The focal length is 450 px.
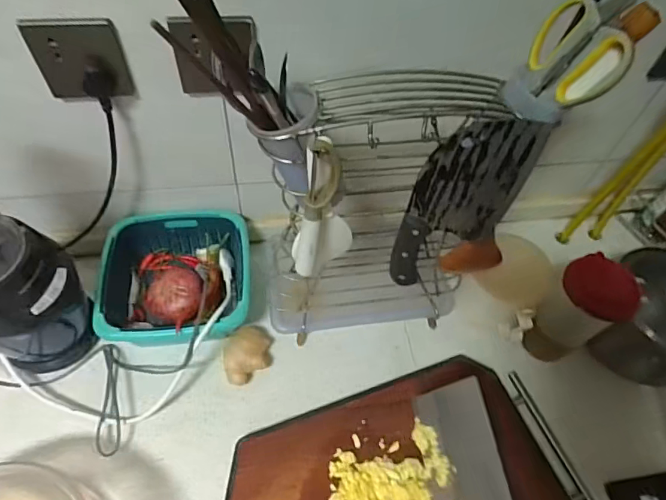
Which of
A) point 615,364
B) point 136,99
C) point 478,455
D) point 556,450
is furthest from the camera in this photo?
point 615,364

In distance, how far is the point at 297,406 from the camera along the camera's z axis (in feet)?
1.998

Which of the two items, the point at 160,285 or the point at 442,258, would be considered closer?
the point at 442,258

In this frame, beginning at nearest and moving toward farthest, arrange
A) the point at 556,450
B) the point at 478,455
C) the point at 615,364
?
the point at 478,455 < the point at 556,450 < the point at 615,364

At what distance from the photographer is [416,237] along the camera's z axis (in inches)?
19.09

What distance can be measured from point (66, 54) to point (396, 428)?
56.9cm

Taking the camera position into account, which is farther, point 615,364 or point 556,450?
point 615,364

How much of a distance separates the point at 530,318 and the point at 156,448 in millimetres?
506

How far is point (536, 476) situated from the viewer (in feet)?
1.922

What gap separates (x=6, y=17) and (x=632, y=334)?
0.800 metres

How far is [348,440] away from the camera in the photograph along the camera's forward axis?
0.569m

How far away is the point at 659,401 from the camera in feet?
1.971

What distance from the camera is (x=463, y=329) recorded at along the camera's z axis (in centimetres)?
67.4

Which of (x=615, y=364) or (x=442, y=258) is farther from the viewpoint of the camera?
(x=615, y=364)

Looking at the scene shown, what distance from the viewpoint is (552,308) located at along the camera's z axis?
0.598m

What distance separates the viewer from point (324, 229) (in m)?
0.453

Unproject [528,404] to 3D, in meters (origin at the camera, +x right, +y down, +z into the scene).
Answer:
(0.265, 0.209, 0.614)

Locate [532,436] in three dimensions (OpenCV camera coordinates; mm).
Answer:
(262, 245, 595)

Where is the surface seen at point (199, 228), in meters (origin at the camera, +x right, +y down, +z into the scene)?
(-0.208, -0.034, 0.703)

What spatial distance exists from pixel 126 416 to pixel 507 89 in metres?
0.587

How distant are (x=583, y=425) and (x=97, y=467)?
0.628 m

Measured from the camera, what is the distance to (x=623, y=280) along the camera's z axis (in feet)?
1.772

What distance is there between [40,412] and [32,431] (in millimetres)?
25
